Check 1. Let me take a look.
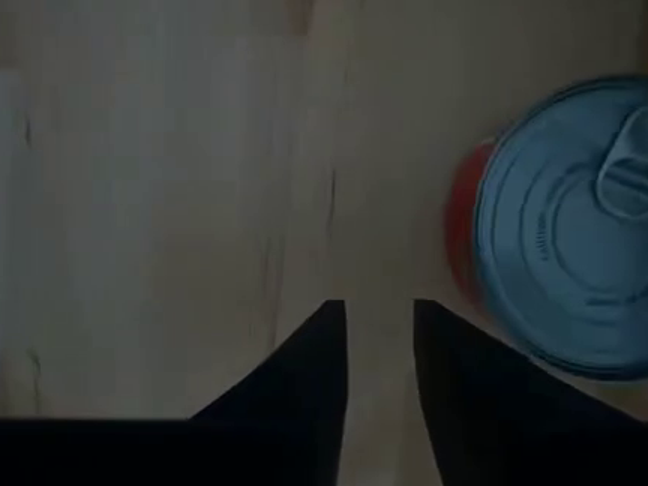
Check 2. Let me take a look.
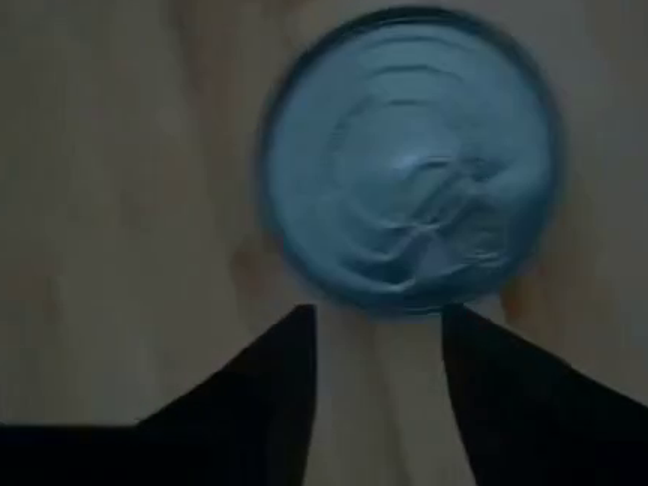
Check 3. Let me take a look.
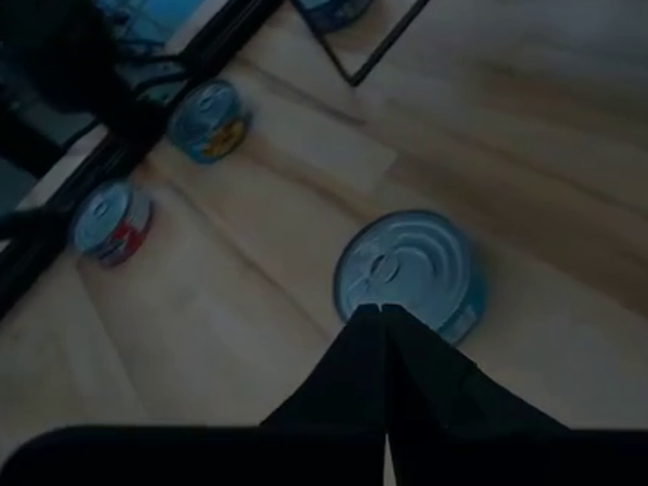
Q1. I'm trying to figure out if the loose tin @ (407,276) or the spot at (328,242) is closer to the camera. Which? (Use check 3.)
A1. The loose tin @ (407,276) is the nearer one.

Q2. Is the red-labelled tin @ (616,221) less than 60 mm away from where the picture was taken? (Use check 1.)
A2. No.

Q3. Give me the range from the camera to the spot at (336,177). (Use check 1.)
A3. That's 161 mm.

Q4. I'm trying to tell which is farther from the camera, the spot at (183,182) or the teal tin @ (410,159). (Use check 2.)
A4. The more distant is the spot at (183,182).

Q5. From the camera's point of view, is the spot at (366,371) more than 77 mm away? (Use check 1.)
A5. Yes.

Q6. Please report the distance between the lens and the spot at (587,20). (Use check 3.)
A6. It's 335 mm away.

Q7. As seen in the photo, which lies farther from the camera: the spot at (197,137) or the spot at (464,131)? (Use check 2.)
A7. It would be the spot at (197,137).

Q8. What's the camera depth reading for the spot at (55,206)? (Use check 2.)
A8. Maybe 222 mm.

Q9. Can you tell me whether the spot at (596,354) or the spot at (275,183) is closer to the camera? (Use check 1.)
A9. That's the spot at (596,354).

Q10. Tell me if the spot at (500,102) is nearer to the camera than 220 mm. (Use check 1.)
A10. Yes.

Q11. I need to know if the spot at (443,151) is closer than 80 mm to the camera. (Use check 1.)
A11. No.

